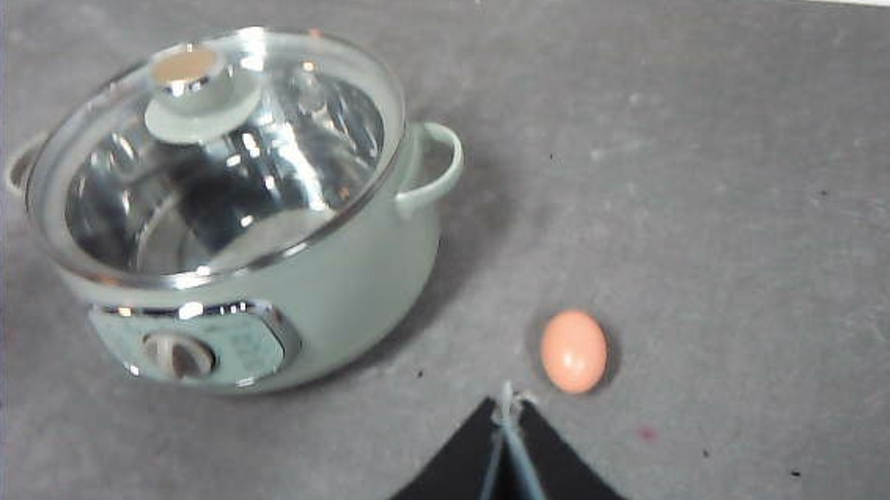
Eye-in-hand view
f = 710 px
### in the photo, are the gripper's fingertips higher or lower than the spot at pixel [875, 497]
The gripper's fingertips are higher in the photo.

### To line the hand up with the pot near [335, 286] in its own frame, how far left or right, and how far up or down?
The gripper should go 10.4 cm left and 8.6 cm down.

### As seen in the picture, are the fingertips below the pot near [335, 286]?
Yes.

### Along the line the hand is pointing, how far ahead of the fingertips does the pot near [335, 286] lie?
Roughly 27.5 cm ahead of the tips.

